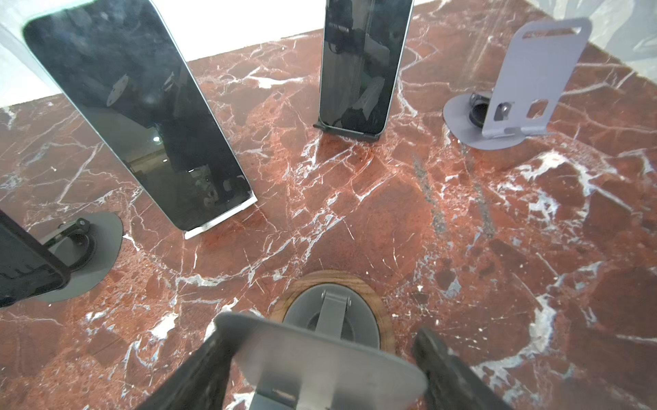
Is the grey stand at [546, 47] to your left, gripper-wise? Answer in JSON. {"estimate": false}
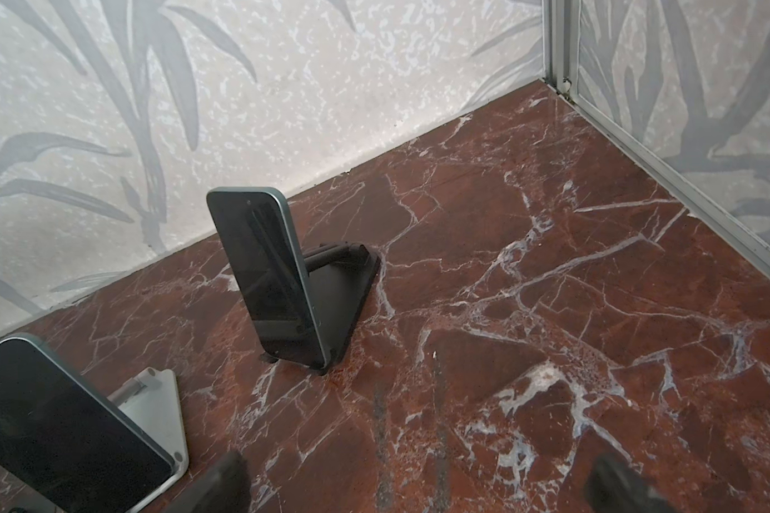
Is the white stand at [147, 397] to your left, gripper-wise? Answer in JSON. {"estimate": true}
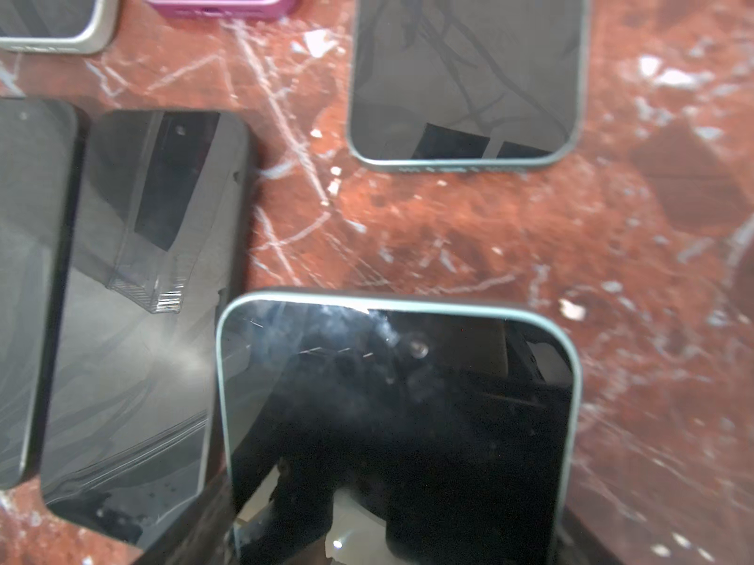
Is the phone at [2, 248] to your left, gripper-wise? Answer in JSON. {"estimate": true}
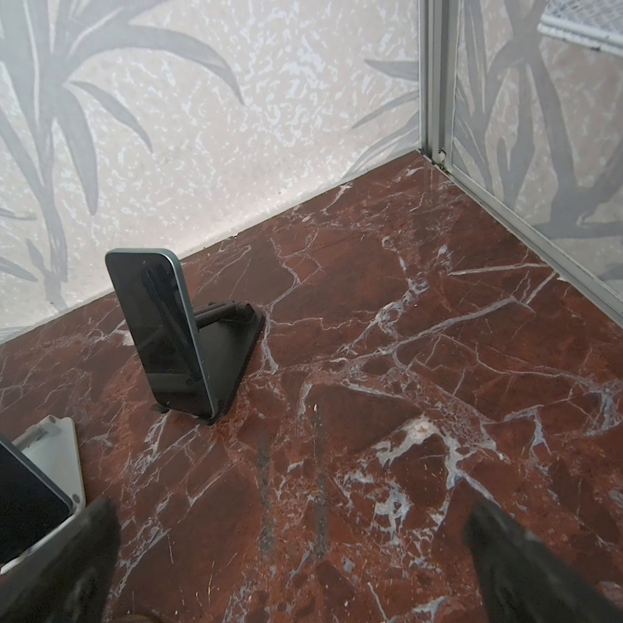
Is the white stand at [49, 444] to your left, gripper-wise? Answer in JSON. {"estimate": true}
